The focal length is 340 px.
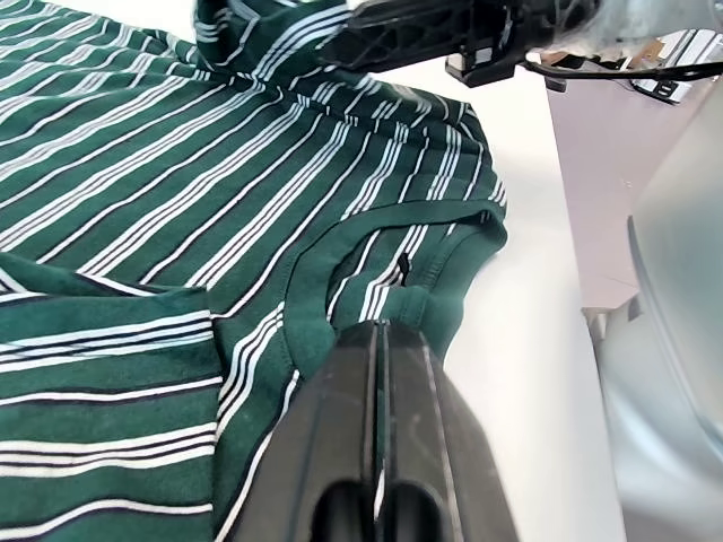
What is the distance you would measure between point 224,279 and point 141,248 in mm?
41

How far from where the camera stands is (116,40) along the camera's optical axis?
261mm

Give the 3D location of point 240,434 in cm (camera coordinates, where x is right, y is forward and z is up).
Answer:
(-3.8, 10.0, -4.1)

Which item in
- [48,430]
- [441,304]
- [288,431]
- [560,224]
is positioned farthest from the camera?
[560,224]

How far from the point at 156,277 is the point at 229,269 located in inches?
1.13

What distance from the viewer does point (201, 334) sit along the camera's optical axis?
0.386 feet

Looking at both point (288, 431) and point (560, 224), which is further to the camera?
point (560, 224)

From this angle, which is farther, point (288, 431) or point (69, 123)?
point (69, 123)

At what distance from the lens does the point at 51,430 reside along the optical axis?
0.091 meters

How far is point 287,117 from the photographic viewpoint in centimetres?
23.1

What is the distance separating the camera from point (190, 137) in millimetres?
205

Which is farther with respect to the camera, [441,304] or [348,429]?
[441,304]

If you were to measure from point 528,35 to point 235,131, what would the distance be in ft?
0.564

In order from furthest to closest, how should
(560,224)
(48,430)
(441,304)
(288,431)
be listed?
(560,224)
(441,304)
(48,430)
(288,431)

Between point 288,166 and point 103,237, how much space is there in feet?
0.329

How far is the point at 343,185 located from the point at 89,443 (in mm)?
161

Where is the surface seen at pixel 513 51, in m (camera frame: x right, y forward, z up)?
(0.075, 0.179, 0.127)

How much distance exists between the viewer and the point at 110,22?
10.70 inches

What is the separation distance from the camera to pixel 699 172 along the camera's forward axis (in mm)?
121

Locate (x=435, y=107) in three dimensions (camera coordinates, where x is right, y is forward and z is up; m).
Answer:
(0.045, 0.232, 0.126)

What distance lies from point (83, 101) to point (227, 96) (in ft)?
0.281

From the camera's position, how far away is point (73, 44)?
252mm

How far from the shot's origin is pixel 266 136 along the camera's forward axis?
0.711ft
